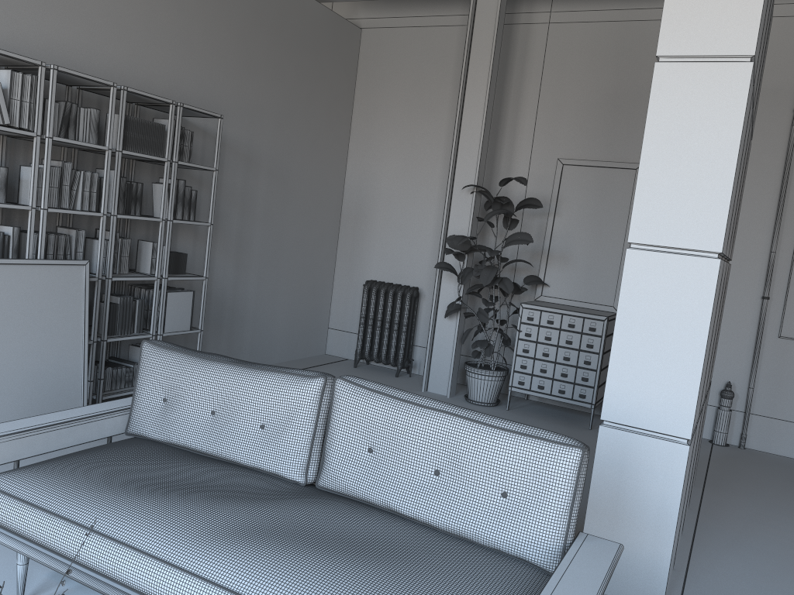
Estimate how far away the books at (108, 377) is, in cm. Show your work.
Edges: (109, 360), (109, 390)
Actual size: about 21.5 cm
Size in the image = 390 - 360 = 30 px
Focal length: about 690 px
Depth = focal length * actual size / size in the image = 690 * 21.5 / 30 = 494.5 cm
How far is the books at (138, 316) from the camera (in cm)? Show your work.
Edges: (139, 299), (138, 333)
Actual size: about 25.0 cm
Size in the image = sqrt((139 - 138)^2 + (333 - 299)^2) = 34 px
Depth = focal length * actual size / size in the image = 690 * 25.0 / 34 = 507.4 cm
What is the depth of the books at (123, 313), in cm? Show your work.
Edges: (122, 295), (121, 336)
Actual size: about 29.3 cm
Size in the image = sqrt((122 - 121)^2 + (336 - 295)^2) = 41 px
Depth = focal length * actual size / size in the image = 690 * 29.3 / 41 = 493.1 cm
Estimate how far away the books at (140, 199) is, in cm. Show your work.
Edges: (140, 182), (138, 215)
Actual size: about 24.5 cm
Size in the image = sqrt((140 - 138)^2 + (215 - 182)^2) = 33 px
Depth = focal length * actual size / size in the image = 690 * 24.5 / 33 = 512.3 cm
